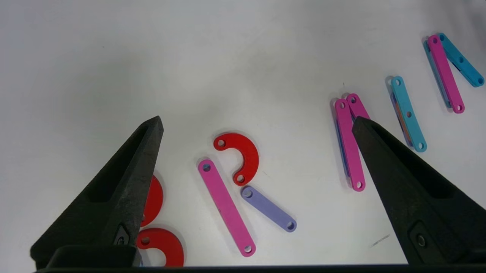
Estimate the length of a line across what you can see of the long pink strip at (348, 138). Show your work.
Physical size ≈ 13.0 cm
Opposite edges: (340, 99), (359, 191)
Size in pixels = √((359 - 340)² + (191 - 99)²) = 94 px
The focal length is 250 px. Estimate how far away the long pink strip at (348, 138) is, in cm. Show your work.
Depth = focal length · physical size / size in pixels = 250 · 13.0 / 94 = 34.6 cm
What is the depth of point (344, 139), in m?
0.334
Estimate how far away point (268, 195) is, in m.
0.318
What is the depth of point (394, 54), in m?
0.371
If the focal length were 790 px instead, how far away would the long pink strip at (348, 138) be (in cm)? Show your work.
Depth = focal length · physical size / size in pixels = 790 · 13.0 / 94 = 109.3 cm
